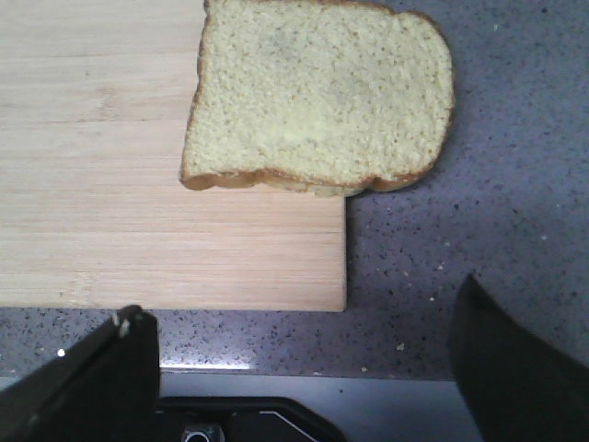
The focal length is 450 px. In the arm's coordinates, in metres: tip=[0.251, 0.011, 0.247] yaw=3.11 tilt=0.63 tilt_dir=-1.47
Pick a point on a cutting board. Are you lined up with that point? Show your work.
Cutting board: pixel (103, 229)
Going straight down, the gripper lands at: (326, 332)
Offset right in the picture ≈ -0.123 m
Offset up in the picture ≈ 0.059 m
Picture right, in the arm's axes = (cos(yaw), sin(yaw)) = (cos(3.11), sin(3.11)) = (-1.000, 0.032)
Picture up, in the arm's axes = (-sin(yaw), cos(yaw)) = (-0.032, -1.000)
Move = offset right × picture right + offset up × picture up = -0.123 × (-1.000, 0.032) + 0.059 × (-0.032, -1.000) = (0.121, -0.063) m
New position = tip + move = (0.251, 0.011) + (0.121, -0.063) = (0.372, -0.052) m
Length of the move = √(0.121² + (-0.063)²) = 0.136 m
Lined up (within 0.02 m)? 0.136 ≥ 0.02, so no
